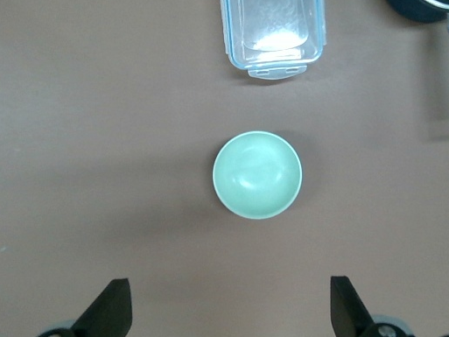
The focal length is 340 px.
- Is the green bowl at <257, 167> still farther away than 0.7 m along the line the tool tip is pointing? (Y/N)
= N
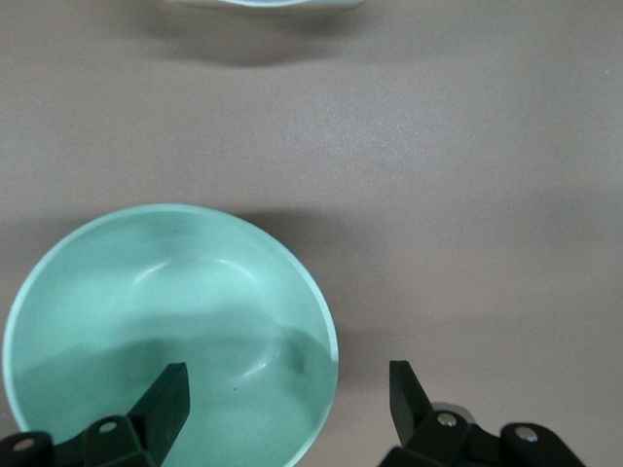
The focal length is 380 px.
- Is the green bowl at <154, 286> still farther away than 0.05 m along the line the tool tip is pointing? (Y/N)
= N
